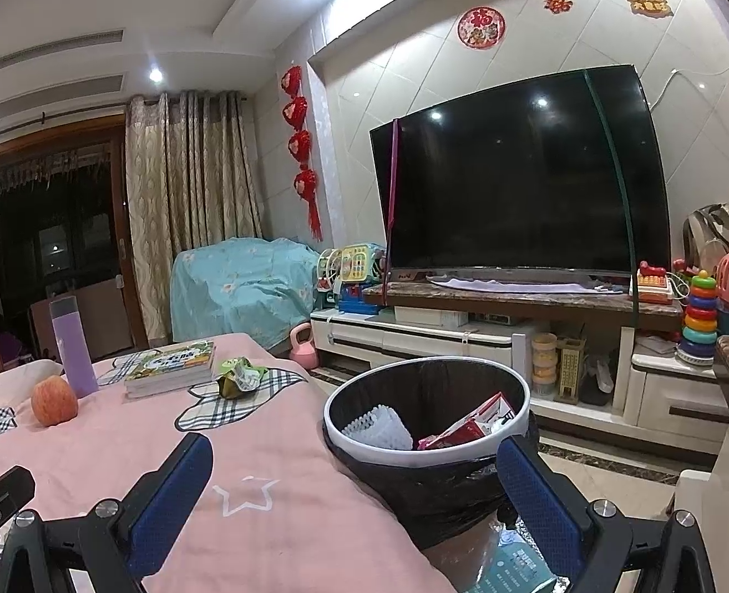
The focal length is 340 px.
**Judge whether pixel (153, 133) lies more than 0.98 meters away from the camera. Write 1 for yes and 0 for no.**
1

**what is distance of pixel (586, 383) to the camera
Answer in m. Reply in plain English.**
The estimated depth of pixel (586, 383) from the camera is 0.956 meters.

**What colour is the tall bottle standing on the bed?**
The bottle is purple.

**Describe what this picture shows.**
A robot's gripper arms reach over a pink bed and a lined waste bin in a living space with a large wall-side television, a low cabinet, children's toys and patterned curtains.

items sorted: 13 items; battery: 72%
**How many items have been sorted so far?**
13 items have been sorted.

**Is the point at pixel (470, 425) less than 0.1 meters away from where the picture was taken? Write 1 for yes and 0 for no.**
0

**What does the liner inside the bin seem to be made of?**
It seems to be made of thin plastic.

